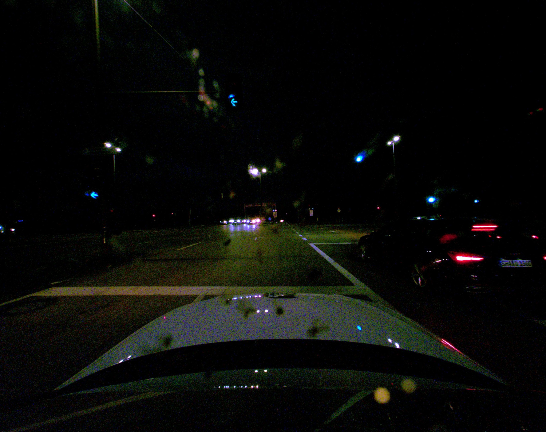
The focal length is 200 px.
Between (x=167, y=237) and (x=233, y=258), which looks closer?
(x=233, y=258)

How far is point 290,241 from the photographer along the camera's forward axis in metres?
13.2

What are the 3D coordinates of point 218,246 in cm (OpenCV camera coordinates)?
(-319, 172, 1113)

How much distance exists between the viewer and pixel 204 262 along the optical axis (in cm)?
713

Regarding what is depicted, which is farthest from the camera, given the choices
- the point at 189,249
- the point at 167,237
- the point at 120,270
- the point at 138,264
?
the point at 167,237

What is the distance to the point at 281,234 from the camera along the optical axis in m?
18.9

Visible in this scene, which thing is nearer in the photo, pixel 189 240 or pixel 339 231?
pixel 189 240

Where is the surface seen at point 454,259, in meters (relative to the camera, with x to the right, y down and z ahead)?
(3.00, 0.74, 3.45)

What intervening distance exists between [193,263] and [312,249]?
531cm

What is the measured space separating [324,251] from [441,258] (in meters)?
5.52

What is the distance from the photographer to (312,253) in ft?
28.1

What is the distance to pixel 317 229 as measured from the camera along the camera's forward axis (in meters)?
25.3

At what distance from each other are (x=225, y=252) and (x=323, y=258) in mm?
4485

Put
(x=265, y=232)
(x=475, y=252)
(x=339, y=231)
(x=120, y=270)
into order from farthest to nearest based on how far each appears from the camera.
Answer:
(x=265, y=232)
(x=339, y=231)
(x=120, y=270)
(x=475, y=252)

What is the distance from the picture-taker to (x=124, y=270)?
249 inches

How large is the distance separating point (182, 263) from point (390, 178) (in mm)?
59039

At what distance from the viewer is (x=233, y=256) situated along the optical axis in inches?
324

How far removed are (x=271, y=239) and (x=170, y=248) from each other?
21.0 feet

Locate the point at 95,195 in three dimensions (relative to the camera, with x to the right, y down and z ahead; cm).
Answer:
(-641, -67, 723)

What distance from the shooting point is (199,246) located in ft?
38.0

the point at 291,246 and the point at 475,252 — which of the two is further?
the point at 291,246

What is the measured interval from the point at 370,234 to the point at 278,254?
373 cm

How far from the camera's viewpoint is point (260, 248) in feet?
33.1
